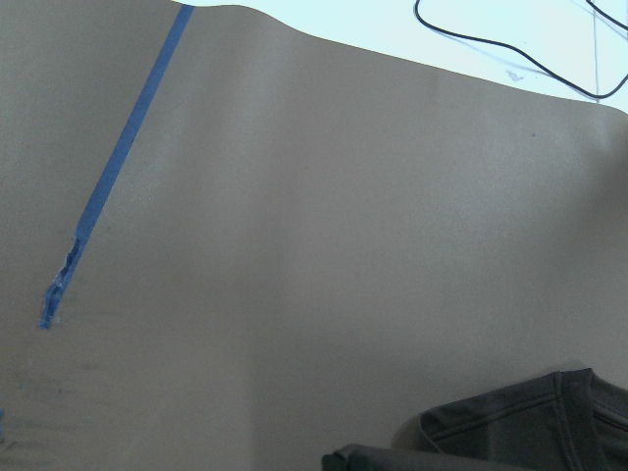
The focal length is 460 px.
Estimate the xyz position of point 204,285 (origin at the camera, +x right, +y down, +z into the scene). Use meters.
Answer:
(-0.066, 0.028, 0.274)

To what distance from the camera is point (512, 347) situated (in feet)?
0.92

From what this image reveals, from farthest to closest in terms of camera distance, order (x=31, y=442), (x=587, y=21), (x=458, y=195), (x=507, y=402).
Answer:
(x=587, y=21) → (x=458, y=195) → (x=507, y=402) → (x=31, y=442)

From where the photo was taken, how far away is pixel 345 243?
294 millimetres

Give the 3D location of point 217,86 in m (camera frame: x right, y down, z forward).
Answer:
(-0.070, -0.109, 0.329)

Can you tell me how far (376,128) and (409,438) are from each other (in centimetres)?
20.6

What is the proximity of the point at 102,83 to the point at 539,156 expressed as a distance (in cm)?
31.8

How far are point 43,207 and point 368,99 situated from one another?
231 mm

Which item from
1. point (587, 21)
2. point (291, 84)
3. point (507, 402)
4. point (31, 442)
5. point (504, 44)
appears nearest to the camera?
point (31, 442)

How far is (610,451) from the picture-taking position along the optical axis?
261 millimetres

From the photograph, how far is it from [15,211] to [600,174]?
1.311 feet

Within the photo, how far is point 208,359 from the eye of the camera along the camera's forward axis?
0.849ft

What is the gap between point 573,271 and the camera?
0.998ft

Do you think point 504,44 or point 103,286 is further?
point 504,44

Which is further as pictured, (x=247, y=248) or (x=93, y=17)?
(x=93, y=17)

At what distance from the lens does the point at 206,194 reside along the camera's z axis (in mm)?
297

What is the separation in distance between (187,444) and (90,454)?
4.9 cm

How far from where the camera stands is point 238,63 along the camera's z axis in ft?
1.11

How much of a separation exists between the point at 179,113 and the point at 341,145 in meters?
0.12

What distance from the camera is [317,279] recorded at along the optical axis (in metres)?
0.28

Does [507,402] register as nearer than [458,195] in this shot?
Yes

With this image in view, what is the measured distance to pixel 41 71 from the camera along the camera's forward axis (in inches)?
12.57

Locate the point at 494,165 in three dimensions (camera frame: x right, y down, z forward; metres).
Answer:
(0.129, -0.053, 0.329)
